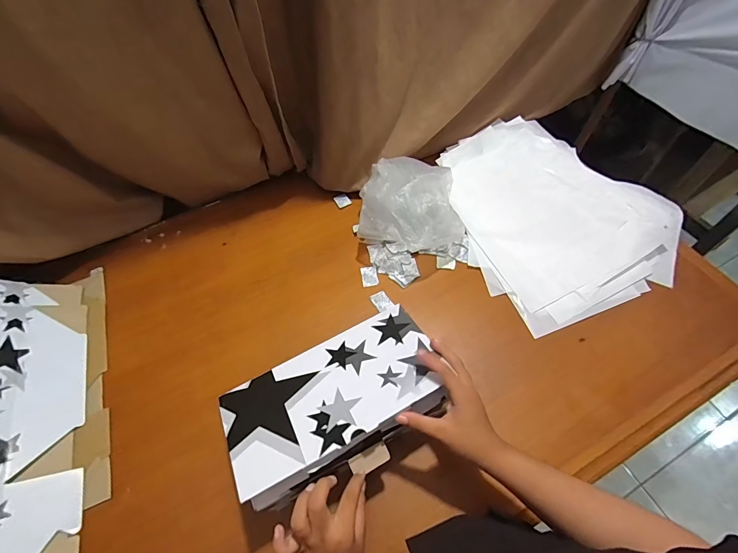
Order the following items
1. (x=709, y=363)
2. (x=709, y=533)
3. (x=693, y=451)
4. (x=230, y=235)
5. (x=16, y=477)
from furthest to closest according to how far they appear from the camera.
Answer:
(x=693, y=451) → (x=709, y=533) → (x=230, y=235) → (x=709, y=363) → (x=16, y=477)

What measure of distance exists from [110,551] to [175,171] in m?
0.568

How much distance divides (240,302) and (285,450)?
320 mm

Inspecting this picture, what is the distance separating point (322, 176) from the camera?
75.8cm

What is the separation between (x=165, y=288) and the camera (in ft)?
2.284

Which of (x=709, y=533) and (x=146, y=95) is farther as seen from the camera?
(x=709, y=533)

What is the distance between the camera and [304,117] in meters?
0.713

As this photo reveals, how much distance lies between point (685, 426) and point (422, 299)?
1.133 m

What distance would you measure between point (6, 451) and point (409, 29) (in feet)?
2.801

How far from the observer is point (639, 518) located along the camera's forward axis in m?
0.347

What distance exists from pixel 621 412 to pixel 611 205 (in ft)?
1.244

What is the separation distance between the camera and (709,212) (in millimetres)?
1286

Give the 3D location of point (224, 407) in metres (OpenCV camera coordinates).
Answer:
(-0.184, 0.168, 0.477)

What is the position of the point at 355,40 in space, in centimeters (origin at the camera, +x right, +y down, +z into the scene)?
(-1.9, -34.3, 54.3)

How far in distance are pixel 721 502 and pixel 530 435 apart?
995 mm

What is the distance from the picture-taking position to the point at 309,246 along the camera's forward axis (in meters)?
0.721

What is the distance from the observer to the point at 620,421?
0.546m

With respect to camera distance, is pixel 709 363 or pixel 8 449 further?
pixel 709 363

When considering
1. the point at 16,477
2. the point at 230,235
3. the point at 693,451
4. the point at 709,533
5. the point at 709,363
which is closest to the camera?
the point at 16,477

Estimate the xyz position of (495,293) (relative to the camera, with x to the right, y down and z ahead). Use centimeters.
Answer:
(22.4, 3.0, 66.3)

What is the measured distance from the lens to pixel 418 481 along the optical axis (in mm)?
523

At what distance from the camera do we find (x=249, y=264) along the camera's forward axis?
2.338ft

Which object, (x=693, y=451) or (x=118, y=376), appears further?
(x=693, y=451)
